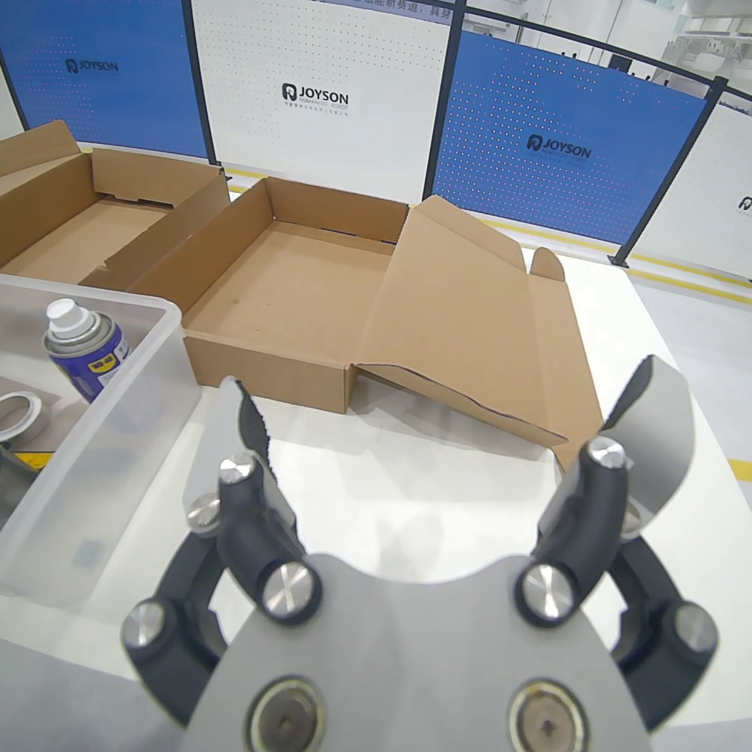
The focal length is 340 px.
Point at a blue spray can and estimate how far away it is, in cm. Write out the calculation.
Location: (85, 350)
Edge pixels: (58, 368), (104, 313)
Apparent size = √((104 − 58)² + (368 − 313)²) = 72 px
Physical size ≈ 4.5 cm
Depth = focal length × physical size ÷ apparent size = 340 × 4.5 ÷ 72 = 21.2 cm
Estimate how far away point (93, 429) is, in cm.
17.9
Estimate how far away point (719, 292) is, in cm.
226.4
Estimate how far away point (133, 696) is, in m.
0.17
